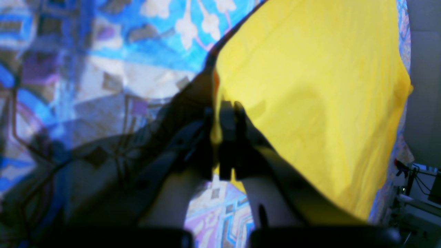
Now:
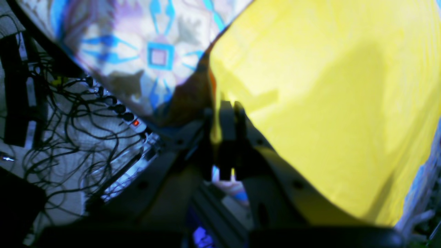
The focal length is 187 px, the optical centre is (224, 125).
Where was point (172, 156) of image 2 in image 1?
on the gripper
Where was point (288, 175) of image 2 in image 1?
on the gripper
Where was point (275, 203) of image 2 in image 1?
on the gripper
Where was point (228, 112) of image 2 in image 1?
on the gripper
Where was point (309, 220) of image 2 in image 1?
on the gripper
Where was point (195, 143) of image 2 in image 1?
on the gripper
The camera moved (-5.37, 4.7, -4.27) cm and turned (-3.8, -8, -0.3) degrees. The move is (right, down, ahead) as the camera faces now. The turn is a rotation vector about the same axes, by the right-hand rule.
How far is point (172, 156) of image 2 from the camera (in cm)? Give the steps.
Same point in image 1: it moves with the camera, so can't triangulate
Estimated depth ≈ 7.6 cm
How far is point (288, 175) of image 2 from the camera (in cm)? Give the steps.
Same point in image 1: it moves with the camera, so can't triangulate
Estimated depth ≈ 6.7 cm
